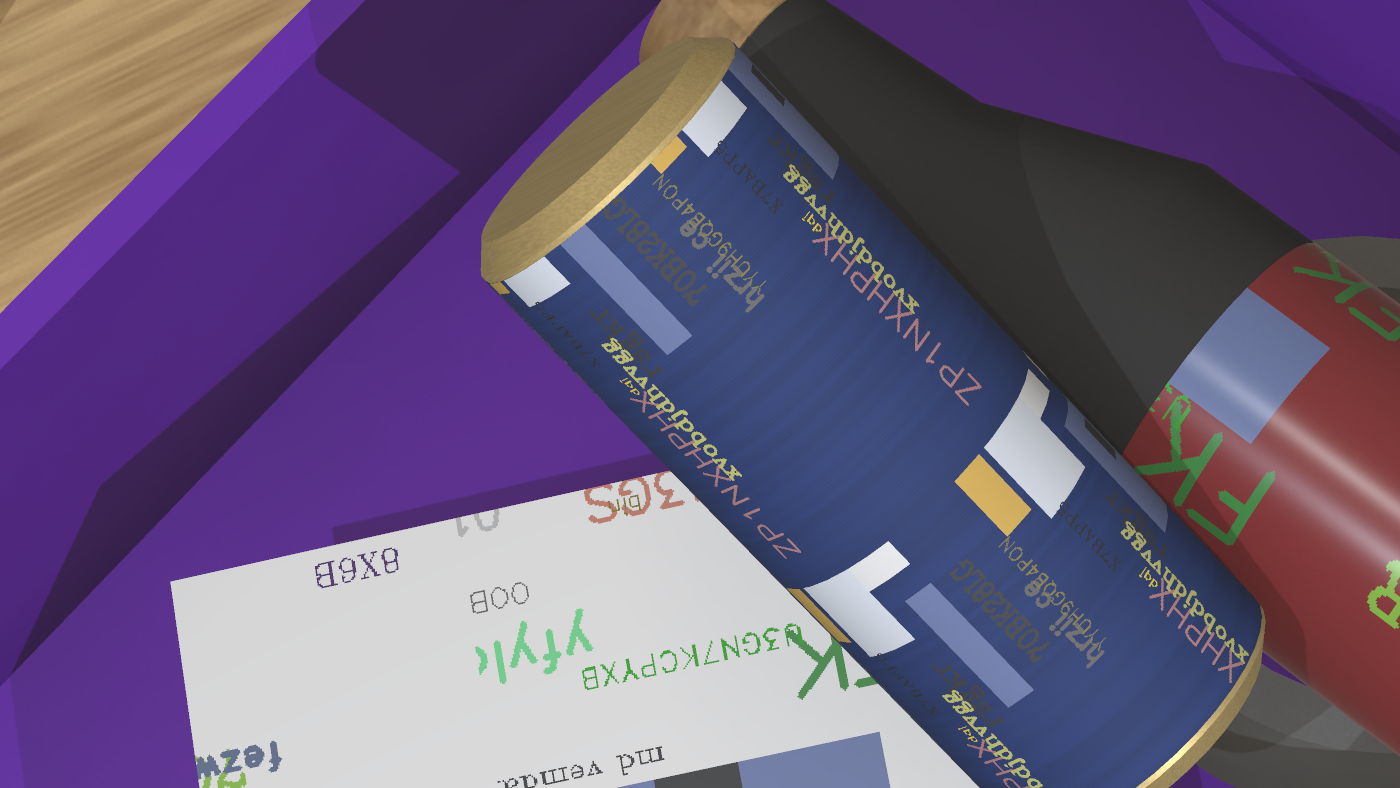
Prompt: How far away does the can at [871, 432] sit from the point where this was shot?
Response: 60.2 centimetres

Prompt: camera to the spot at [4, 297] distance pls
Response: 77.1 centimetres

Prompt: Does the spot at [1003, 750] appear deeper in the image than the spot at [972, 29]? Return a boolean.
Response: False

Prompt: camera to the spot at [296, 3] longer than camera to the spot at [1112, 489]? Return a boolean.
Response: True

Prompt: dist the can at [871, 432] to the spot at [1003, 750]?
Response: 5.8 centimetres

Prompt: Can you tell how far the spot at [906, 545] is from the camera?
Response: 60.7 centimetres

Prompt: How far off is the spot at [522, 239] from whoever took this picture?
Response: 60.0 centimetres

